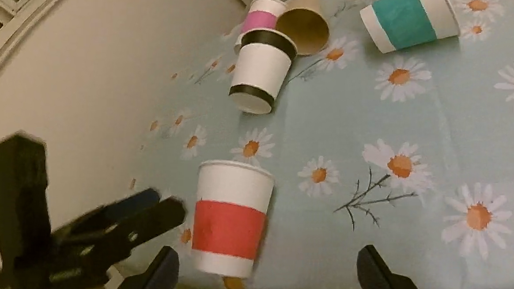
To give the teal-banded cup located at (417, 13) more sideways clearance from the red-banded cup located at (233, 191), which way should the teal-banded cup located at (417, 13) be slid in the image, right or left?
Answer: right
Is it untrue that the teal-banded cup located at (417, 13) is not left of the red-banded cup located at (233, 191)?
Answer: no
